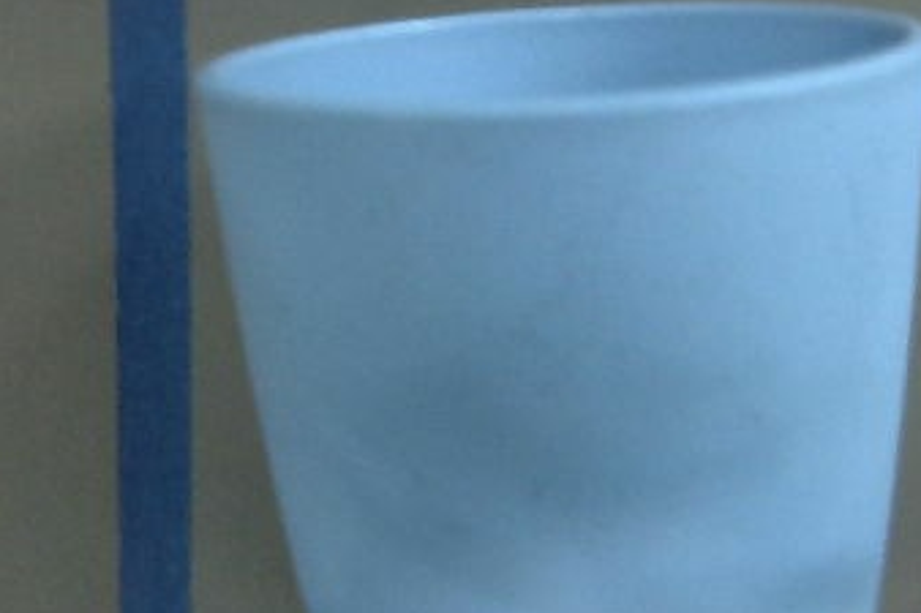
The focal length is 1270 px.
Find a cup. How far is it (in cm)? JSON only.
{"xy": [573, 262], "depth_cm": 12.5}
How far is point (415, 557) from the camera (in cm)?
13.5
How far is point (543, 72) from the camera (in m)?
0.17
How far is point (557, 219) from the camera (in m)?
0.12
